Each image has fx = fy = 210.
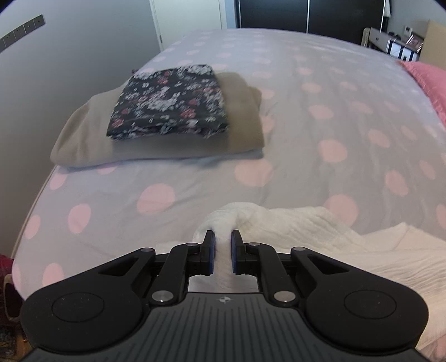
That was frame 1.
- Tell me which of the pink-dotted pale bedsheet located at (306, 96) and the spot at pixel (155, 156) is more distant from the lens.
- the pink-dotted pale bedsheet located at (306, 96)
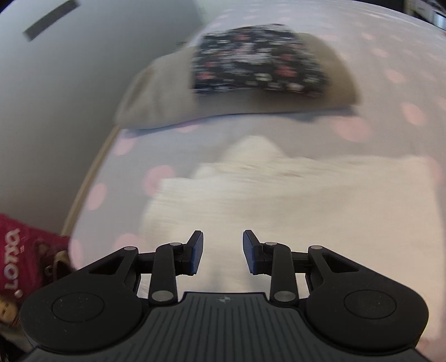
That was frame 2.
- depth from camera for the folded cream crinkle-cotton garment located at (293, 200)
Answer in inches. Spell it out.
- twelve inches
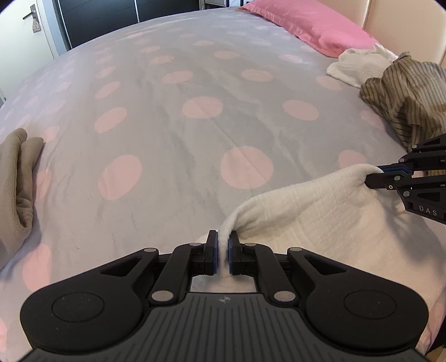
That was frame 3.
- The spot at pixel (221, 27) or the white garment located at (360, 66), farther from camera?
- the spot at pixel (221, 27)
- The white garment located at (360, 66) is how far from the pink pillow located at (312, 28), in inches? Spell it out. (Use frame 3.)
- fifteen inches
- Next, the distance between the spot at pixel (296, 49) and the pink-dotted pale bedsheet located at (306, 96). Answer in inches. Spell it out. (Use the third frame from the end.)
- twenty-one inches
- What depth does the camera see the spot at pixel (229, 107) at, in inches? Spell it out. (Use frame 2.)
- fifteen inches
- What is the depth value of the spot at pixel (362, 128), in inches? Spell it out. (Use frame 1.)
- eighteen inches
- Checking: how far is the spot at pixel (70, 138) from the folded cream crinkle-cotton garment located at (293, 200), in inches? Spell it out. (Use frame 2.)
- fifty-two inches
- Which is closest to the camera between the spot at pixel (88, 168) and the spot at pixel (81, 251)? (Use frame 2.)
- the spot at pixel (81, 251)
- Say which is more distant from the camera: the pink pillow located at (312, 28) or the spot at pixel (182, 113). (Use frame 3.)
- the pink pillow located at (312, 28)
